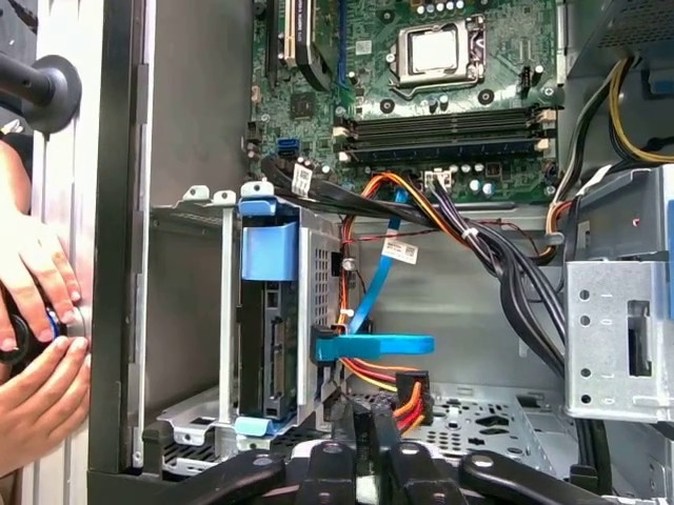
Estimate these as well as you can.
i need the depth for the disk located at (269, 342)

about 205 millimeters

Depth order question: does pixel (640, 366) come after the flat plug located at (375, 344) going away from the camera?

nope

What's the distance to pixel (552, 246) from the camera position?

about 273 millimeters

what depth is pixel (314, 295) at

about 221 millimeters

Please report the distance between the lens and pixel (380, 410).

about 147 millimeters

Now find how far the flat plug located at (375, 344) is from the disk located at (269, 342).

about 55 millimeters

Tell me the distance from the viewpoint to pixel (46, 83).

about 428 millimeters

